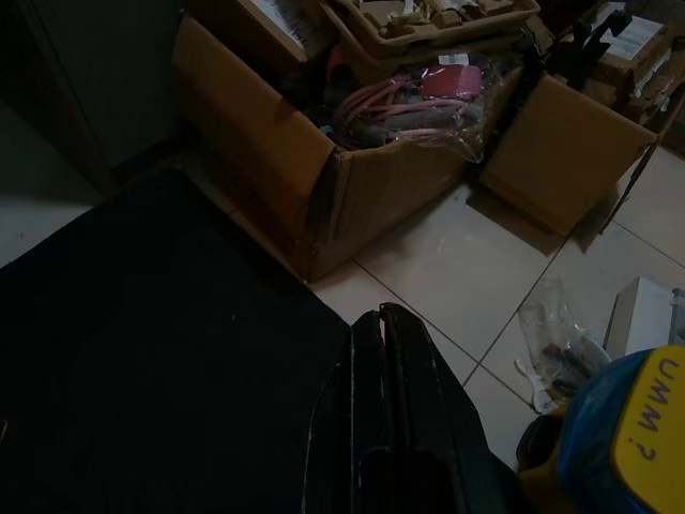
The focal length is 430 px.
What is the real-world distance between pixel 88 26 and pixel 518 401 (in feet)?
3.082

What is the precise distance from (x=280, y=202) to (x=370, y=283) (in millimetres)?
293

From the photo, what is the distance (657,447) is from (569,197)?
0.522 metres

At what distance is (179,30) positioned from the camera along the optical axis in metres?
0.681

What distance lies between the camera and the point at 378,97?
2.027ft

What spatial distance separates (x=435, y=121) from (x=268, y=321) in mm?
462

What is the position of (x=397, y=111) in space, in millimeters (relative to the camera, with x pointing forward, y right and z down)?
(618, 79, -204)

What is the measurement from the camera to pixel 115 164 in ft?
2.689

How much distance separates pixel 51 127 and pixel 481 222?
36.48 inches

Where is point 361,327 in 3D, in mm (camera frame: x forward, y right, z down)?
(95, 4, 16)

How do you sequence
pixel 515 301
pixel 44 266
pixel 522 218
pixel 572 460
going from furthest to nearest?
pixel 522 218 → pixel 515 301 → pixel 44 266 → pixel 572 460

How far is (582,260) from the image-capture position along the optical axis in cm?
101.3

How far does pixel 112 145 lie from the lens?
787 millimetres

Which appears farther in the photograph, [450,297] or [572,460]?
[450,297]

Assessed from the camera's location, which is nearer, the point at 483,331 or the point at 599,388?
the point at 599,388

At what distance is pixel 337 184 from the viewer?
59.9 centimetres

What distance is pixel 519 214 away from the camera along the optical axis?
106.9 cm

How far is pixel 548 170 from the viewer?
2.925ft

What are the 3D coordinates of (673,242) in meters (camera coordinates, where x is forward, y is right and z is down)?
(1.097, 0.842, -0.031)

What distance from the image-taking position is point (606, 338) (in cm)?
90.2

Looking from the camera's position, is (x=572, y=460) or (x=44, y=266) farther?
(x=44, y=266)

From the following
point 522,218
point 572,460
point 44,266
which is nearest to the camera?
point 572,460

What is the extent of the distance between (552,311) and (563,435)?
324 mm
